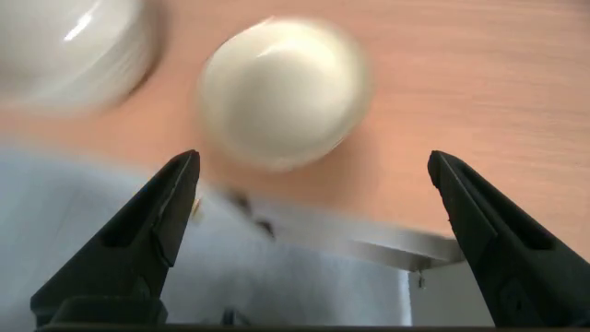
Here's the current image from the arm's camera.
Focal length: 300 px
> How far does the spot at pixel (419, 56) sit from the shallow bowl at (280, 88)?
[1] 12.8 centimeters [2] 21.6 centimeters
[1] 12.8 centimeters
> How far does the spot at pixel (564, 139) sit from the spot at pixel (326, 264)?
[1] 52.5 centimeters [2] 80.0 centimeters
[2] 80.0 centimeters
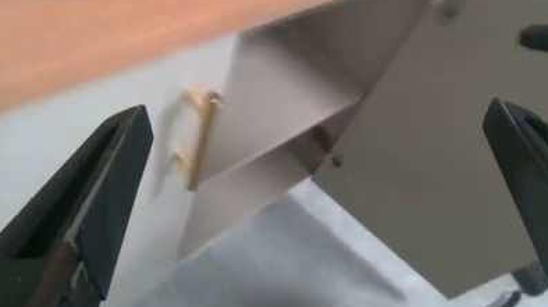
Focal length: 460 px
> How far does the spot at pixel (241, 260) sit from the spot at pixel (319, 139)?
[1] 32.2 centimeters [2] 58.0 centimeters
[1] 32.2 centimeters
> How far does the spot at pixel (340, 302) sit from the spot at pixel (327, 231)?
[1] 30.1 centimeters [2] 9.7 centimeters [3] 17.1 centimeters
[3] 17.1 centimeters
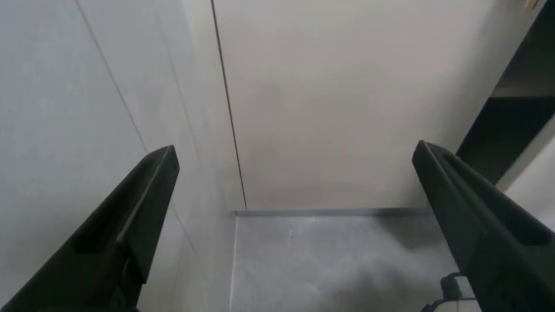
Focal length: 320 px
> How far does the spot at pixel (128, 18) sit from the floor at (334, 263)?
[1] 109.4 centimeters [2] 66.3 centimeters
[2] 66.3 centimeters
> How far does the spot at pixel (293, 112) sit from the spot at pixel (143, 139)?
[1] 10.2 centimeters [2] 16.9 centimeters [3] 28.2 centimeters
[3] 28.2 centimeters
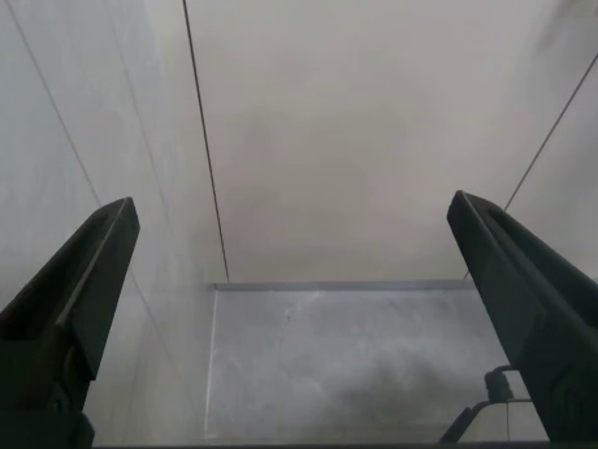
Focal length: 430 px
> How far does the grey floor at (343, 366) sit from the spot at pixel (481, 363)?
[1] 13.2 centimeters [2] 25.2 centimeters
[2] 25.2 centimeters
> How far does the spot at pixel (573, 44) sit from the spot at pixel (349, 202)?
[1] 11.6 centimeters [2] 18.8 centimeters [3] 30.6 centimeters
[3] 30.6 centimeters
